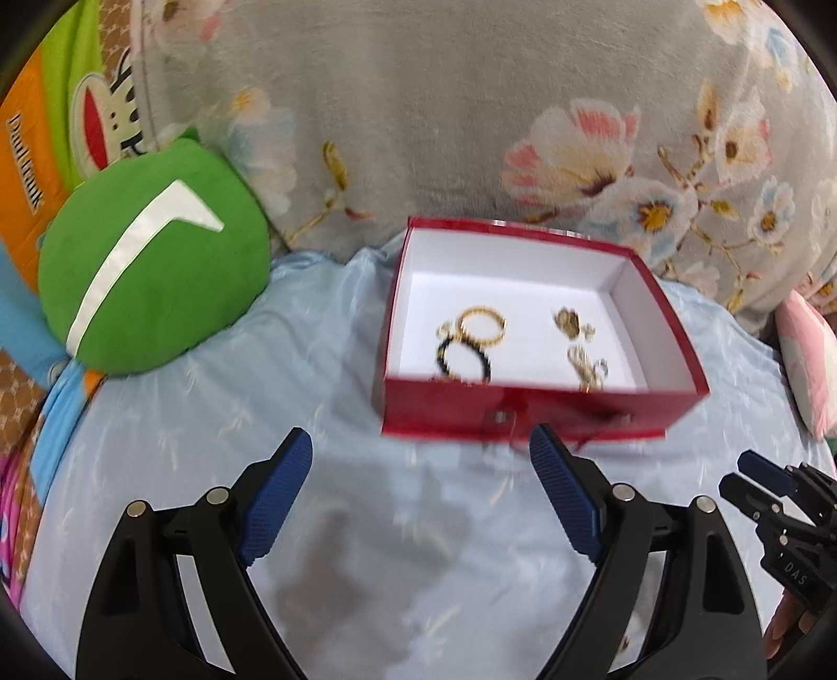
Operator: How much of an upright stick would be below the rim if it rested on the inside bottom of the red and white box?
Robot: 9.1 centimeters.
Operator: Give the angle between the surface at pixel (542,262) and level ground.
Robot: 85 deg.
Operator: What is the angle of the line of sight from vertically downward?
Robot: 46 deg.
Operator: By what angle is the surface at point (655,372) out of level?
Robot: 87 deg.
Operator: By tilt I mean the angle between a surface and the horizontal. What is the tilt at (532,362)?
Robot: 6 deg.
